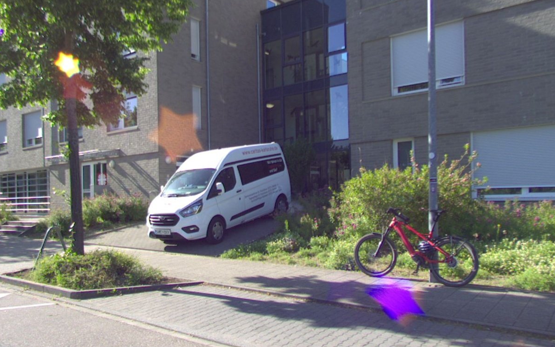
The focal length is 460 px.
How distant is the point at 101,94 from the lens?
29.1 ft

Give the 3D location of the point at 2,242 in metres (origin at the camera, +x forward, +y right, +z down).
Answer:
(13.95, -8.87, 2.17)

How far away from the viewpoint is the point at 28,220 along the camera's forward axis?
19.7 meters

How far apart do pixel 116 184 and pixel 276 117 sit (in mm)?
9245

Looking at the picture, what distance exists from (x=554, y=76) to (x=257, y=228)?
8.31 m

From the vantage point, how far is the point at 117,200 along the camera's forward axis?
16588 millimetres

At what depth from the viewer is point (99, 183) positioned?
19904 millimetres

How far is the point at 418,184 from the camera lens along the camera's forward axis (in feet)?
35.4

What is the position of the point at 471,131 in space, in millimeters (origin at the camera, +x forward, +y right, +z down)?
(13438, 5266, -1106)

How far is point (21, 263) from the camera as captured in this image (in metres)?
10.00

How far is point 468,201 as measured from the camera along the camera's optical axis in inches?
444

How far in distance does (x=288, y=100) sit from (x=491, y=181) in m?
14.3

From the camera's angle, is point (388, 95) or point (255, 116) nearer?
point (388, 95)

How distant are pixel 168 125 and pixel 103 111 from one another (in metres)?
8.98

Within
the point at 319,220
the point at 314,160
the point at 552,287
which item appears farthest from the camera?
the point at 314,160

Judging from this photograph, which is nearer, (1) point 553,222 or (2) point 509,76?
(1) point 553,222

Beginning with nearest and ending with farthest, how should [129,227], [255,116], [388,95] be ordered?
[388,95]
[129,227]
[255,116]

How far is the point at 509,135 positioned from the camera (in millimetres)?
12981

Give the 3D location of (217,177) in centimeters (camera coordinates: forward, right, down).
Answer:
(1204, -159, 11)

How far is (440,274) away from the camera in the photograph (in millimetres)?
7167

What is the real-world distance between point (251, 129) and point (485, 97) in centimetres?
1172

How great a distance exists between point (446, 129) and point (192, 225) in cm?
761

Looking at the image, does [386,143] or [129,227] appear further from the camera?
[129,227]
